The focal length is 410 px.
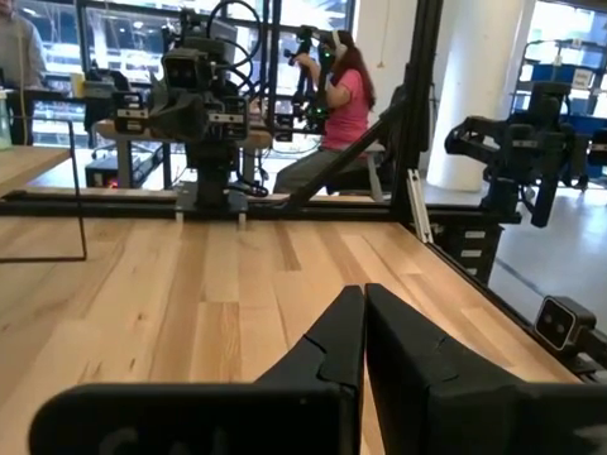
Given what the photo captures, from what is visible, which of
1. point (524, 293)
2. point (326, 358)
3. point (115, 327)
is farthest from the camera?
point (524, 293)

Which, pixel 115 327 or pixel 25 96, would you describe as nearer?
pixel 115 327

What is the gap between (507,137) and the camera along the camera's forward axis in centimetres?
75.9

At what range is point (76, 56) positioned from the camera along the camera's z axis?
3.90 metres

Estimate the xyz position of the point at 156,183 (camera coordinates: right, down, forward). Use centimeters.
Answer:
(-106.5, -31.6, 302.7)

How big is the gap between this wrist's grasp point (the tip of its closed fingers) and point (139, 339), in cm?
35.1

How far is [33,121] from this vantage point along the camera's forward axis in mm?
3914

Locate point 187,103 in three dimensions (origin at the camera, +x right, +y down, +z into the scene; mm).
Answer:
(-146, -157, 526)

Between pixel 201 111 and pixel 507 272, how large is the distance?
261.9 cm

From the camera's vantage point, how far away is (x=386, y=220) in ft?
2.67

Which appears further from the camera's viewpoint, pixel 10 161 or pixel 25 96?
pixel 25 96

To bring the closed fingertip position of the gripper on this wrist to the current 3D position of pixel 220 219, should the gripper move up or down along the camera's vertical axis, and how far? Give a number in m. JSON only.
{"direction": "up", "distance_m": 0.035}

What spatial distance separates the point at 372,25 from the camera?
4.28 meters

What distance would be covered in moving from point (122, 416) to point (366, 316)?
0.06 meters

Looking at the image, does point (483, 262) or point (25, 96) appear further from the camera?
point (25, 96)

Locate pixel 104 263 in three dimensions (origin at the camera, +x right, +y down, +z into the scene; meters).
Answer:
(-0.261, 0.048, 0.550)

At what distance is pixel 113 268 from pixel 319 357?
1.743 ft

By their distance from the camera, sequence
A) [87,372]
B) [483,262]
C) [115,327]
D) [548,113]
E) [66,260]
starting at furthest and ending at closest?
1. [483,262]
2. [548,113]
3. [66,260]
4. [115,327]
5. [87,372]

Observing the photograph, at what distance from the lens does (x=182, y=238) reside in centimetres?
65.1

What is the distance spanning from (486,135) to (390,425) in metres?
0.92

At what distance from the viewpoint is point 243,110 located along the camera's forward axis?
0.56 metres

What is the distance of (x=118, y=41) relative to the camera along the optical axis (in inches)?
155.92

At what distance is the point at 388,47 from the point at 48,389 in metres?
4.66

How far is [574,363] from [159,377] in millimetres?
397

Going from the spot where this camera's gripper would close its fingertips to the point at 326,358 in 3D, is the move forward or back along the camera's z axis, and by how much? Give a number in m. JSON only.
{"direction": "back", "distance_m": 0.043}

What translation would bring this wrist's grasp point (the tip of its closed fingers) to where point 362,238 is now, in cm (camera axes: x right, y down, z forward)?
(8.7, -0.1, 60.3)

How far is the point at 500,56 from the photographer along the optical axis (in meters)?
4.15
